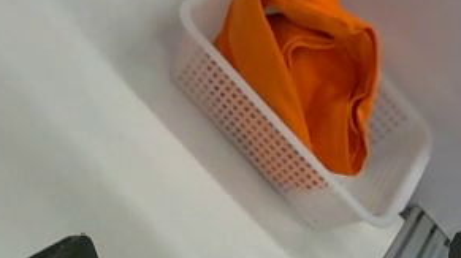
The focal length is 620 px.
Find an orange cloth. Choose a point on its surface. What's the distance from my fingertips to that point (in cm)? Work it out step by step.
Where the fingertips would meet: pixel (270, 250), depth ≈ 14.9 cm
Orange cloth: pixel (306, 57), depth ≈ 71.5 cm
Forward = object depth - fingertip depth = 71.5 - 14.9 = 56.6 cm
Right of the fingertips ≈ 4.5 cm
Down from the fingertips ≈ -14.9 cm
Distance = √(forward² + right² + down²) = √(56.6² + 4.5² + (-14.9)²) = 58.7 cm
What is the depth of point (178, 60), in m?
0.73
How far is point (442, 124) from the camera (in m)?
0.88
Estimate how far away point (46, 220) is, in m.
0.57
